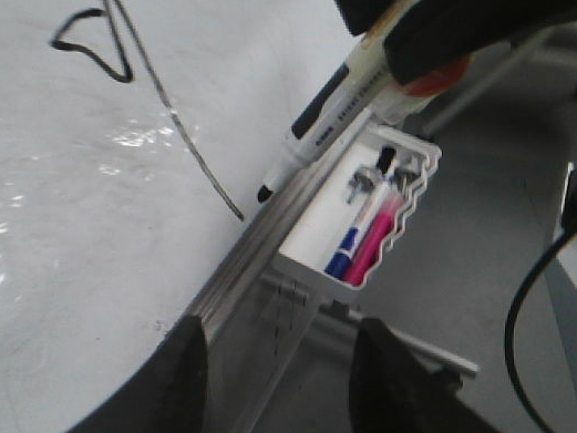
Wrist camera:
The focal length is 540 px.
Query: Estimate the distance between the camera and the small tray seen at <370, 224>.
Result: ~50.3 centimeters.
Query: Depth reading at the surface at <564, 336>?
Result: ~44.9 centimeters.
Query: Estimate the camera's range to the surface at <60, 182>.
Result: ~21.8 centimeters.
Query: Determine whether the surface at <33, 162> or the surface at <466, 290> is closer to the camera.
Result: The surface at <33, 162>.
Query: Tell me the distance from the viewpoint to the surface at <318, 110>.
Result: ~17.4 centimeters.
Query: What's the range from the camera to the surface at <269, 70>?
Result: ~31.6 centimeters.
